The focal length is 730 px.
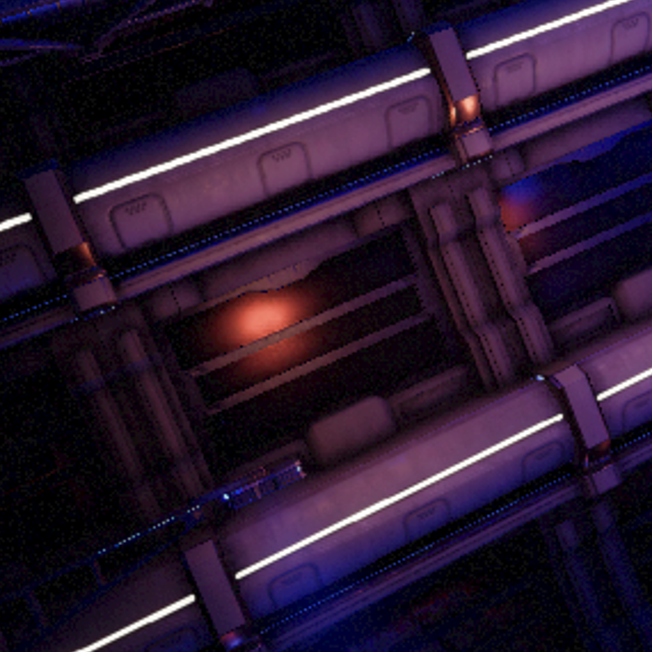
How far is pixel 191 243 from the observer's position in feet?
29.1

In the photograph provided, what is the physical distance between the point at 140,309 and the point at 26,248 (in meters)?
1.60

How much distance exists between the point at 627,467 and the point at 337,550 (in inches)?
167

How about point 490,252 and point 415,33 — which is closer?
point 415,33

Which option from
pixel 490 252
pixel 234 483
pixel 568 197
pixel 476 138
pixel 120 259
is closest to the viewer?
pixel 234 483

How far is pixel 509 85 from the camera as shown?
30.8 ft

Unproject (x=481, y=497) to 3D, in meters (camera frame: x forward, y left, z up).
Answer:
(9.36, -1.97, -2.16)

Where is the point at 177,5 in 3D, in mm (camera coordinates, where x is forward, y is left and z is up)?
(6908, 1425, 3076)

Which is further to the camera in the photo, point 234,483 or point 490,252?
point 490,252

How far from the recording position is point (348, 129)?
8814 mm

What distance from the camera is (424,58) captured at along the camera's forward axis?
29.7ft

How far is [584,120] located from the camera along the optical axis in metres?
10.8

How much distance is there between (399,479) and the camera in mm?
9051

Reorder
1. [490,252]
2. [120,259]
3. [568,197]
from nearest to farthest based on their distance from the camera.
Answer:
[120,259], [490,252], [568,197]

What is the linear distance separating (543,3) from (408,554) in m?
7.37

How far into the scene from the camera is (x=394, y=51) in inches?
358

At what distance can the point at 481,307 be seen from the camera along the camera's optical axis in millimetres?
10130

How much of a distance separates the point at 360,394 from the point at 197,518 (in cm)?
402

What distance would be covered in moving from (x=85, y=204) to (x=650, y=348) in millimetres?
7423

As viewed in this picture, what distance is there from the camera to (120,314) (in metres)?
9.01

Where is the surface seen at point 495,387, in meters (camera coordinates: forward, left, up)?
(10.12, -2.33, -0.83)

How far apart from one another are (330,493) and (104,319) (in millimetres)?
3497

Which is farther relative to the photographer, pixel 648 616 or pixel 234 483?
pixel 648 616
